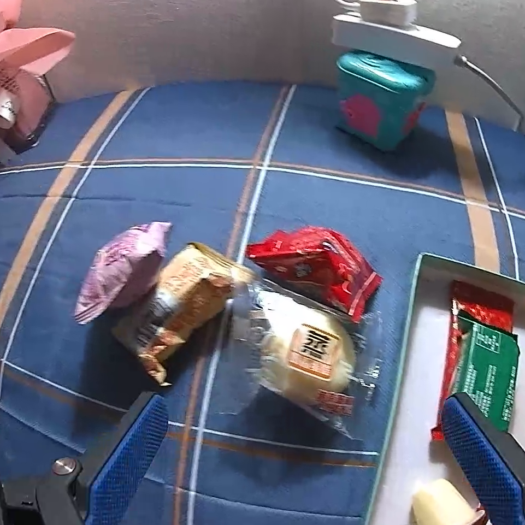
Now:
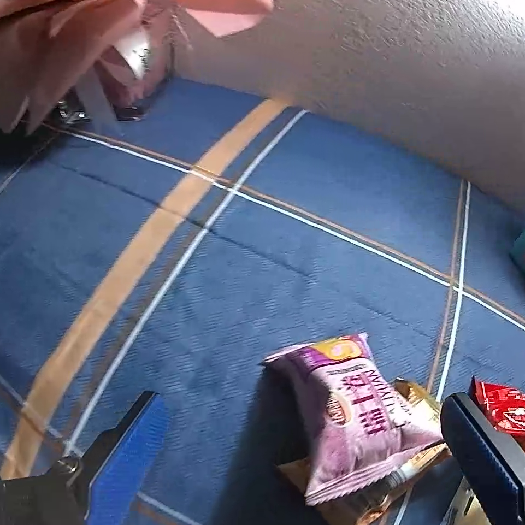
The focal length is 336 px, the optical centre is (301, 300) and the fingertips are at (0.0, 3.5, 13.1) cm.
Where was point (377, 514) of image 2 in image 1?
[161, 346]
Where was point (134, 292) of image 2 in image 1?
[33, 253]
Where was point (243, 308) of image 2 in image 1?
[93, 237]
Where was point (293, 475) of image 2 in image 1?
[119, 335]
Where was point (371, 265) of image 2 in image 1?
[184, 175]
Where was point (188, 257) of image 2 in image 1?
[63, 219]
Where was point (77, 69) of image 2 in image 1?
out of view
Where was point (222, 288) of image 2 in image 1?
[81, 230]
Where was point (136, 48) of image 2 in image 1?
[2, 104]
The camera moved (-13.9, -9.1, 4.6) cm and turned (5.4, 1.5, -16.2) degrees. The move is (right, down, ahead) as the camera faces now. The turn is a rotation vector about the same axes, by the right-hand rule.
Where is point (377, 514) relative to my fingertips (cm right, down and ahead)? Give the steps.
Match in image 1: (161, 346)
Lens distortion: too large to triangulate
Depth by eye ≈ 14.6 cm
Right of the camera ≈ 3.9 cm
Down from the camera ≈ 11.1 cm
From the fingertips = (right, down, depth) - fingertips = (3.9, 11.1, 14.6) - (0.0, 3.5, 13.1) = (3.9, 7.6, 1.5) cm
Would the fingertips close on that exact spot? no
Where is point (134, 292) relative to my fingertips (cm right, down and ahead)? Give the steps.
Match in image 1: (33, 253)
Lens distortion: too large to triangulate
Depth by eye ≈ 20.7 cm
Right of the camera ≈ -11.3 cm
Down from the camera ≈ -0.5 cm
From the fingertips = (right, down, depth) - fingertips = (-11.3, -0.5, 20.7) - (0.0, 3.5, 13.1) = (-11.3, -4.0, 7.6) cm
Would the fingertips close on that exact spot? no
